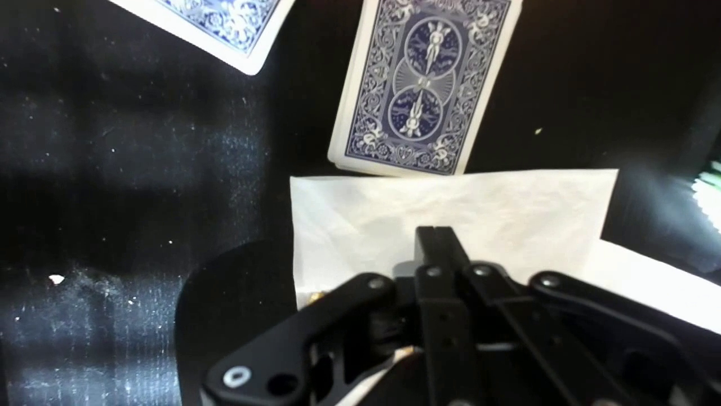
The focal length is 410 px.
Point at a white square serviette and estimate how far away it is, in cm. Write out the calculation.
Location: (524, 217)
Edges: (294, 242), (599, 233)
Span in pixels = √((599 − 294)² + (242 − 233)²) = 305 px
Physical span ≈ 16.4 cm
Distance from the camera = focal length × physical span / span in pixels = 410 × 16.4 / 305 = 22.0 cm
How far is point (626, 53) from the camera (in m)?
0.192
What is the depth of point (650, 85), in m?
0.199
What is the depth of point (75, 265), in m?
0.201
